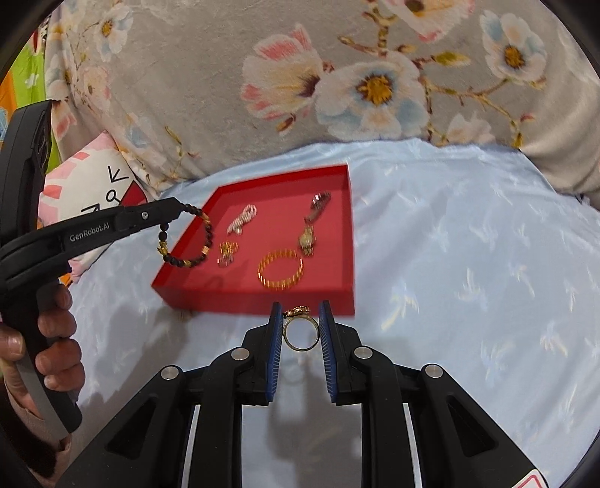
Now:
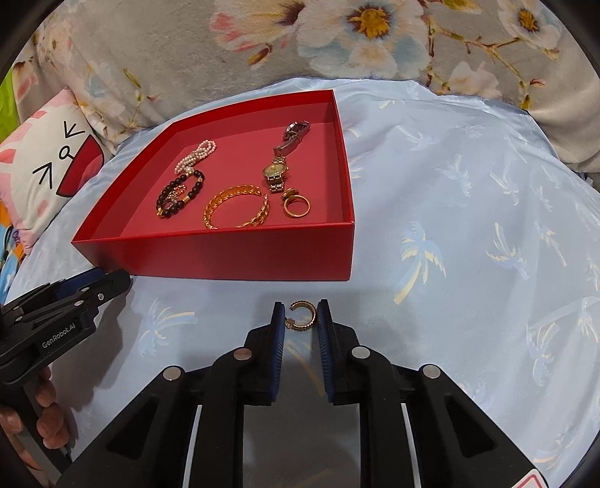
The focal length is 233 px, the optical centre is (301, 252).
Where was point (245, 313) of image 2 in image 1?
[290, 337]
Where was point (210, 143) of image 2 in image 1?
[252, 207]
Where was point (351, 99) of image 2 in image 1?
[362, 166]
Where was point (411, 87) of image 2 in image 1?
[414, 145]
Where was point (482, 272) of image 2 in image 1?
[447, 308]
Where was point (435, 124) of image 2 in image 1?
[430, 185]
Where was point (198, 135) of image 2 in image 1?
[240, 198]
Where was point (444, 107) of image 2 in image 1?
[439, 166]
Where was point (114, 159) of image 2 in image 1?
hidden
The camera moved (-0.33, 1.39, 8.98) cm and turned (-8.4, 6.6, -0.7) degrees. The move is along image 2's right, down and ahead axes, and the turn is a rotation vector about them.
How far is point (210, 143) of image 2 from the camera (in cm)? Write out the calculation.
Match in image 1: (252, 207)
Lens distortion: too large to triangulate
Depth by eye: about 26.9 cm
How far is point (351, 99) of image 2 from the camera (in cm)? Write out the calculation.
Match in image 1: (362, 166)
Lens distortion: too large to triangulate
Depth by eye: about 27.5 cm
